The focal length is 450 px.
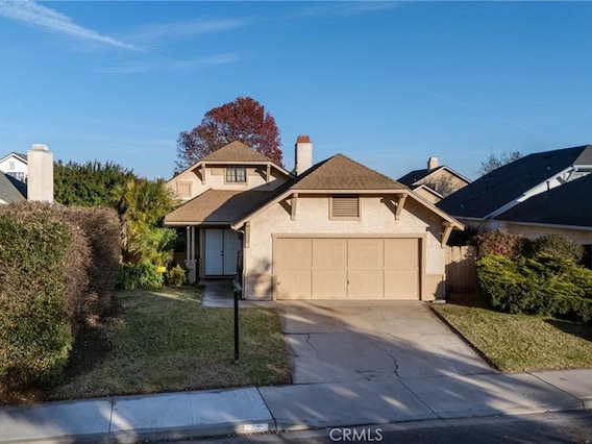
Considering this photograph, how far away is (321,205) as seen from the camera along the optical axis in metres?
14.6

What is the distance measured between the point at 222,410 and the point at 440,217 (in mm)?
10303

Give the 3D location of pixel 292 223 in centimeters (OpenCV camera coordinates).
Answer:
(-12, 5, 1454)

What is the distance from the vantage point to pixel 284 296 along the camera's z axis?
14.6 meters

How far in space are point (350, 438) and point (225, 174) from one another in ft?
54.2

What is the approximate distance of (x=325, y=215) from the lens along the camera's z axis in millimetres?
14655

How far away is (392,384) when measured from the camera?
26.6 ft

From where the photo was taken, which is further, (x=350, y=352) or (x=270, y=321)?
(x=270, y=321)

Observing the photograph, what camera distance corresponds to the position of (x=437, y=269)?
14.9m

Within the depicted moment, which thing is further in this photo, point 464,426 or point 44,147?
point 44,147

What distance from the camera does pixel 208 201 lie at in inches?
771

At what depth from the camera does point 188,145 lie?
50.7 meters

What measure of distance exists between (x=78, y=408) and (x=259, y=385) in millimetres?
2856

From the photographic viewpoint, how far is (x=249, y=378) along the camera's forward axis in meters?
7.97

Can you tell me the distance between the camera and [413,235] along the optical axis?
14.8 m

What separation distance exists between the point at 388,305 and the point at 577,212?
27.7 ft

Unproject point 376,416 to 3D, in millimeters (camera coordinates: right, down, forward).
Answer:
(1214, 2925, 6760)

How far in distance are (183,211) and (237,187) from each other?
3456 millimetres

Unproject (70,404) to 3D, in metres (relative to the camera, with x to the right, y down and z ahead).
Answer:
(-3.45, 2.80, 6.75)

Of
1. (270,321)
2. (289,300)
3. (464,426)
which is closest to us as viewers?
(464,426)

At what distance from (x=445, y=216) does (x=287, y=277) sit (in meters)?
5.46

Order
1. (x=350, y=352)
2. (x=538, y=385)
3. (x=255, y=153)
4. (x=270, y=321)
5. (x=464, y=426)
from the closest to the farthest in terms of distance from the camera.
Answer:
1. (x=464, y=426)
2. (x=538, y=385)
3. (x=350, y=352)
4. (x=270, y=321)
5. (x=255, y=153)

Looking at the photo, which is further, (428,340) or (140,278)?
(140,278)
